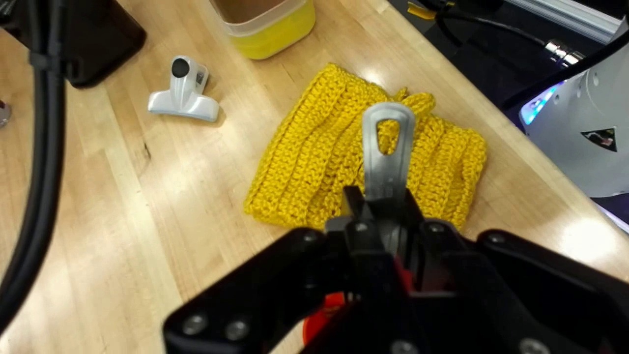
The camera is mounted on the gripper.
farther from lens, the folded yellow knitted cloth @ column 315, row 166 or pixel column 61, row 266: pixel column 61, row 266
nearer the camera, pixel column 404, row 284 or pixel column 167, row 118: pixel column 404, row 284
depth offset pixel column 442, row 36 relative to pixel column 308, row 34: 7 inches
depth of the white clip @ column 184, row 93: 16 inches
real distance the folded yellow knitted cloth @ column 315, row 166 to the white clip @ column 184, row 93: 7 inches
pixel column 251, row 62 z distance from camera: 17 inches
sensor-to-pixel column 507, row 58 distance: 22 inches
